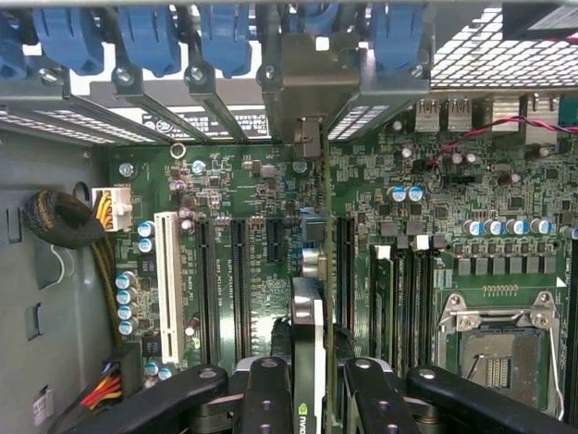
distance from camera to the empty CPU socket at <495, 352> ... 22.0cm.
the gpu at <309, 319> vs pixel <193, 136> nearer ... The gpu at <309, 319>.
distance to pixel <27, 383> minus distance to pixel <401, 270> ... -6.4cm.
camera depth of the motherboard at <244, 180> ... 21.1cm.
